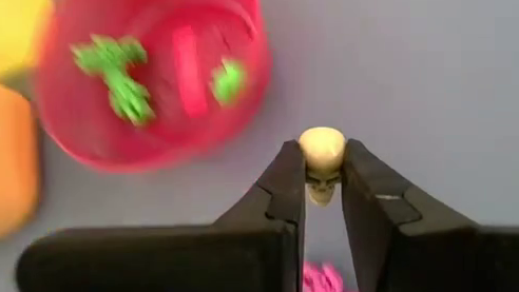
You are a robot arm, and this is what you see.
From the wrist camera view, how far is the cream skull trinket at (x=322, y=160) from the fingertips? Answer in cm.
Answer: 1.1 cm
